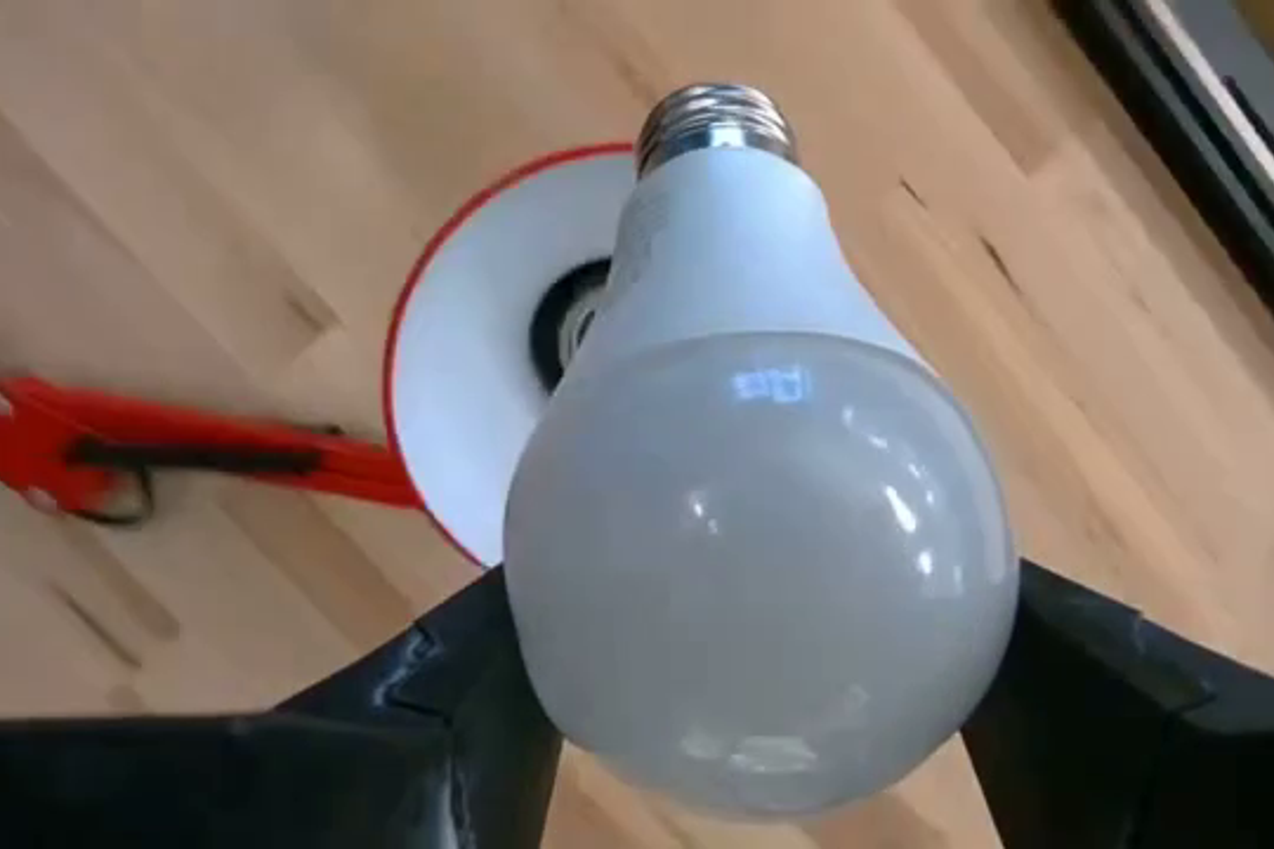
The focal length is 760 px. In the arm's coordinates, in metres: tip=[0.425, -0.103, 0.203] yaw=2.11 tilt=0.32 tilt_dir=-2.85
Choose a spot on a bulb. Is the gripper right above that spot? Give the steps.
Bulb: at (756, 510)
Going straight down, the gripper lands at: (756, 555)
Error right in the picture ≈ -0.008 m
Error up in the picture ≈ 0.014 m
Picture right, in the arm's axes = (cos(yaw), sin(yaw)) = (cos(2.11), sin(2.11)) = (-0.513, 0.858)
Picture up, in the arm's axes = (-sin(yaw), cos(yaw)) = (-0.858, -0.513)
Move = error right × picture right + error up × picture up = -0.008 × (-0.513, 0.858) + 0.014 × (-0.858, -0.513) = (-0.008, -0.014) m
Target = tip + move = (0.425, -0.103) + (-0.008, -0.014) = (0.417, -0.117) m
Length of the move = √((-0.008)² + (-0.014)²) = 0.016 m
Lined up (within 0.02 m)? 0.016 < 0.02, so yes
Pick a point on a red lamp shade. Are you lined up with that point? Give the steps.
Red lamp shade: at (470, 387)
Going straight down, the gripper lands at: (756, 555)
Error right in the picture ≈ -0.057 m
Error up in the picture ≈ 0.024 m
Picture right, in the arm's axes = (cos(yaw), sin(yaw)) = (cos(2.11), sin(2.11)) = (-0.513, 0.858)
Picture up, in the arm's axes = (-sin(yaw), cos(yaw)) = (-0.858, -0.513)
Move = error right × picture right + error up × picture up = -0.057 × (-0.513, 0.858) + 0.024 × (-0.858, -0.513) = (0.009, -0.061) m
Target = tip + move = (0.425, -0.103) + (0.009, -0.061) = (0.434, -0.164) m
Length of the move = √(0.009² + (-0.061)²) = 0.062 m
Lined up (within 0.02 m)? 0.062 ≥ 0.02, so no
